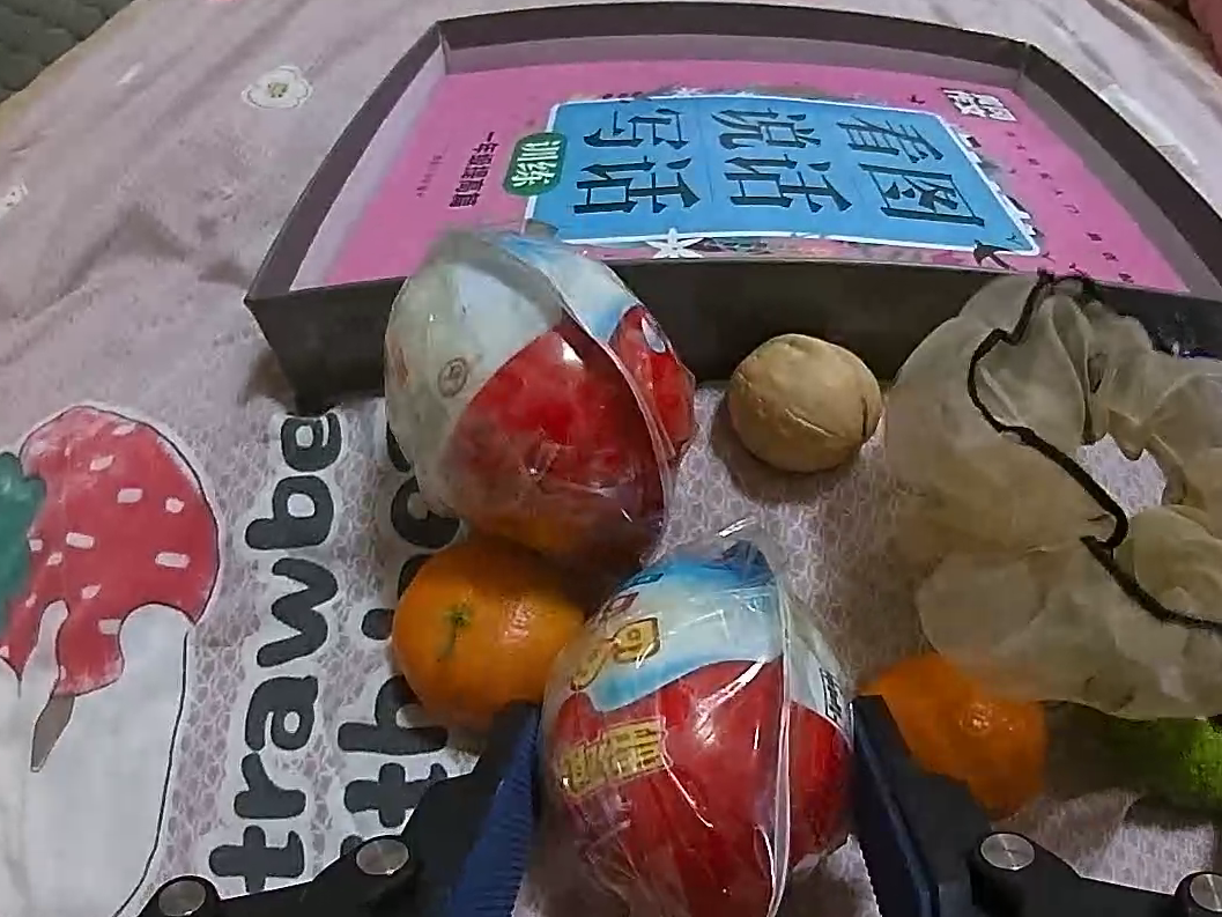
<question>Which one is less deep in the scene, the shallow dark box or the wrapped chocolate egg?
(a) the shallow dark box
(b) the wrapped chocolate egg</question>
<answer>b</answer>
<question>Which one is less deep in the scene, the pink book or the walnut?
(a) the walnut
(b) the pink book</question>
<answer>a</answer>
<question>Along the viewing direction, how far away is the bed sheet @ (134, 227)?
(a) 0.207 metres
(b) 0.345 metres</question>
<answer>a</answer>
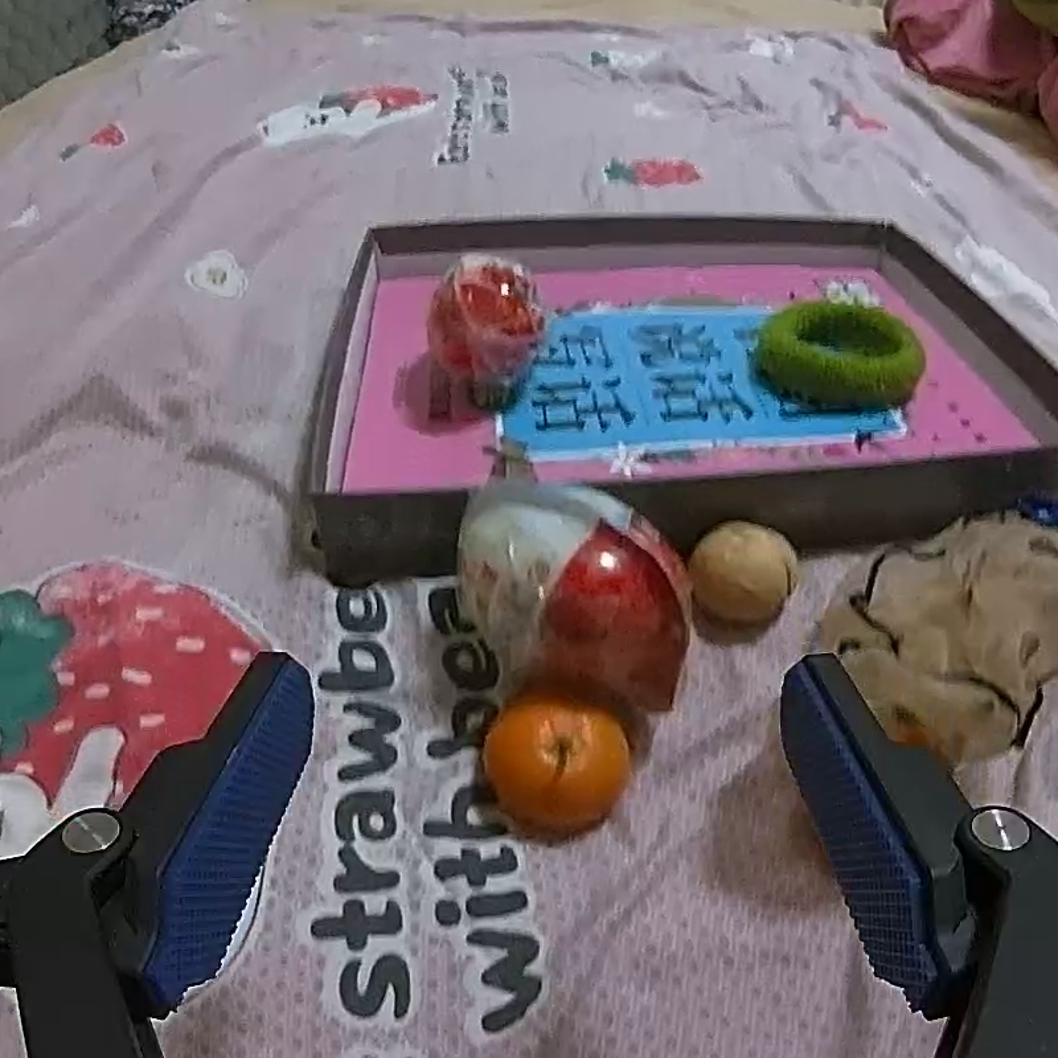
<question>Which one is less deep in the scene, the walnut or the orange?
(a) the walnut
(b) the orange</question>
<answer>b</answer>
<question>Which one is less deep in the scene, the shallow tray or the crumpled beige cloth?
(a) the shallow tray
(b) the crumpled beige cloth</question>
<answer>b</answer>
